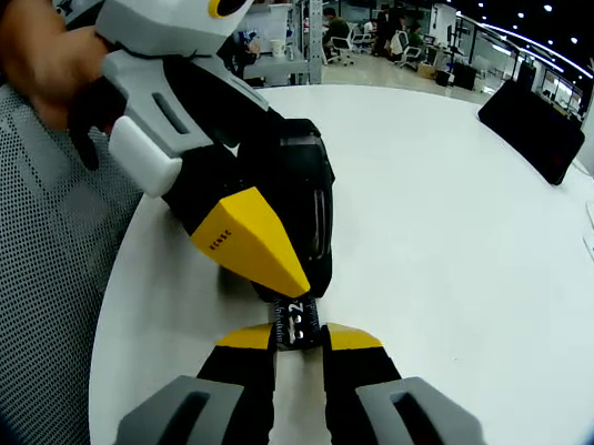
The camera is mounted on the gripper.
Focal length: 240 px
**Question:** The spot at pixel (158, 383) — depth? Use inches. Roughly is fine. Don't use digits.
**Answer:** Four inches.

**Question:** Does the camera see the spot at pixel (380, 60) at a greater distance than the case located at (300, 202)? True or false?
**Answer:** True.

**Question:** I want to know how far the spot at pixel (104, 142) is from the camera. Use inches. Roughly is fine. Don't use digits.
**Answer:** Seven inches.

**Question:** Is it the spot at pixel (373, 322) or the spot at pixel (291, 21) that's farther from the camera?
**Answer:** The spot at pixel (291, 21).

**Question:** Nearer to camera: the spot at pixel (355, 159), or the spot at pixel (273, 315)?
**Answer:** The spot at pixel (273, 315).

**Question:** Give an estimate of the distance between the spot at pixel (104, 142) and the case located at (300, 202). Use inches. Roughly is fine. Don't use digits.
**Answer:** Nine inches.

